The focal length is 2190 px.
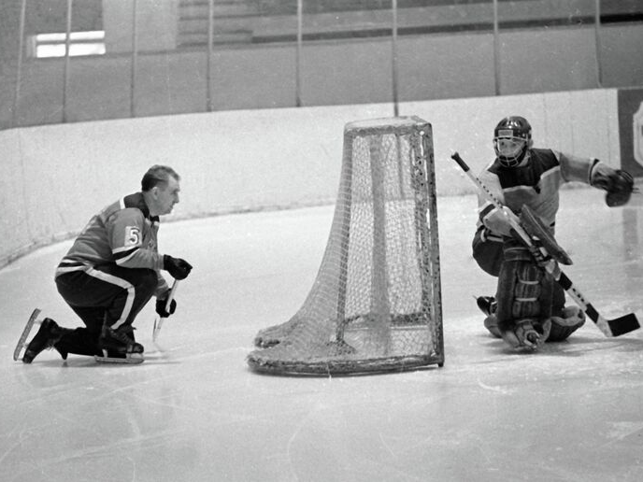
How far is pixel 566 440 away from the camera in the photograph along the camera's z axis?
20.1 ft

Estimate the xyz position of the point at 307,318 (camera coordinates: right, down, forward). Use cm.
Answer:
(-6, 31, 876)

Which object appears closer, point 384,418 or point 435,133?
point 384,418

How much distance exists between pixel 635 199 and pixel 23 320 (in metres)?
8.22

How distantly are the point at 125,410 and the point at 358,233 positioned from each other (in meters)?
1.49

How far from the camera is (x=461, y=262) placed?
1314cm

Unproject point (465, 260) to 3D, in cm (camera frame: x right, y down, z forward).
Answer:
(88, 12, 1335)

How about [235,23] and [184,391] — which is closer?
[184,391]

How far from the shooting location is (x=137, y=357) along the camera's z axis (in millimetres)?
8921

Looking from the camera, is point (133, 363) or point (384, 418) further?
point (133, 363)

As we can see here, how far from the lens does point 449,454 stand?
19.6 ft

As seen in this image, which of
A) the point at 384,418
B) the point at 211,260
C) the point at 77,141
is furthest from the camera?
the point at 77,141

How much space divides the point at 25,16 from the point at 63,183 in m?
1.36

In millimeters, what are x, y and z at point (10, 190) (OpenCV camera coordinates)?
(-2092, -343, 14755)

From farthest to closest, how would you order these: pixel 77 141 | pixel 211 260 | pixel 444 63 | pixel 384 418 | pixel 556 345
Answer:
pixel 444 63, pixel 77 141, pixel 211 260, pixel 556 345, pixel 384 418

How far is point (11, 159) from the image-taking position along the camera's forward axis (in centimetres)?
1503

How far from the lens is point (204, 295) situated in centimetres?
1186

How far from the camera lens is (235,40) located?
20.0m

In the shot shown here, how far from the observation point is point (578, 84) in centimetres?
2063

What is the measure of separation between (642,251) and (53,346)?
511 cm

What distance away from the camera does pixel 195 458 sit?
6.20 m

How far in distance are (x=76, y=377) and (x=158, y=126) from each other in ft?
34.1

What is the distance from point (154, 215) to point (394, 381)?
1686 millimetres
